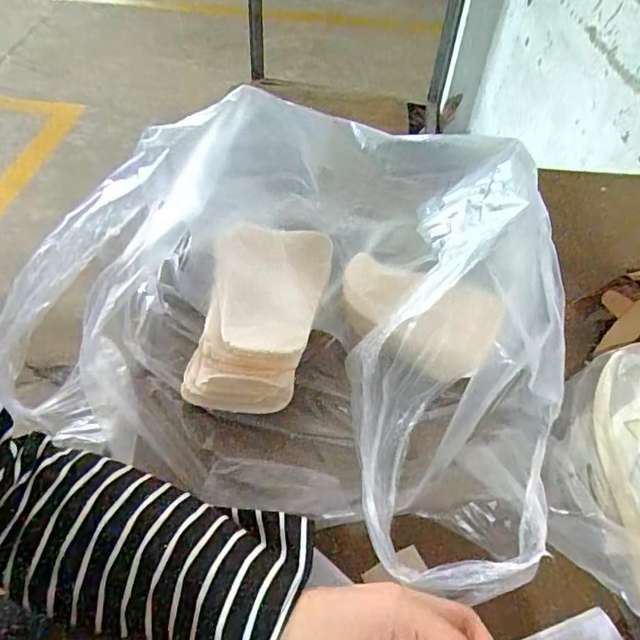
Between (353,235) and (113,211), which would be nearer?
(113,211)

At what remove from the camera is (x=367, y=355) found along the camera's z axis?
40.5cm

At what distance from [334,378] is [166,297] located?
0.630 feet

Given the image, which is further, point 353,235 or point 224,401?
point 353,235

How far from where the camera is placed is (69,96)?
7.317 feet

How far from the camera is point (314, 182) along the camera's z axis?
1.815 ft

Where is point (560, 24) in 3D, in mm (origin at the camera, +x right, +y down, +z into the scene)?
(524, -644, 1105)

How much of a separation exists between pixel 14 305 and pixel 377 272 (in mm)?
321

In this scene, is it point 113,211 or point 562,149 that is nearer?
point 113,211

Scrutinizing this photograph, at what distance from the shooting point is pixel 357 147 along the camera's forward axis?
606 millimetres

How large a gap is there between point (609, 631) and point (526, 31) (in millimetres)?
1323

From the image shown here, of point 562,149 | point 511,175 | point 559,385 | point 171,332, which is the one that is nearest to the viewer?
point 559,385

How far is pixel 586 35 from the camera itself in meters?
1.017

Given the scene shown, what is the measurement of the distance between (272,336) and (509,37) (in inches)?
51.51

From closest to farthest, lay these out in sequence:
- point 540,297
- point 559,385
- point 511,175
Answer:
1. point 559,385
2. point 540,297
3. point 511,175

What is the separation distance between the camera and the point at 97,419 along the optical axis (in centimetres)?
46.4

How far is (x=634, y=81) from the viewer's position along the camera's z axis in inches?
33.14

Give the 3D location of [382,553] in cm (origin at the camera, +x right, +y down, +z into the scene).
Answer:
(4.4, 16.1, 36.6)

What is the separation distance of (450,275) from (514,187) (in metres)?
0.121

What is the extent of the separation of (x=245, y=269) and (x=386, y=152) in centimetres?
22.7

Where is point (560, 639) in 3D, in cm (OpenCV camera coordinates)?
(16.9, 22.4, 36.8)

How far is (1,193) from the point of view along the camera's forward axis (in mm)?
1671

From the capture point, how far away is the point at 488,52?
1.522 meters
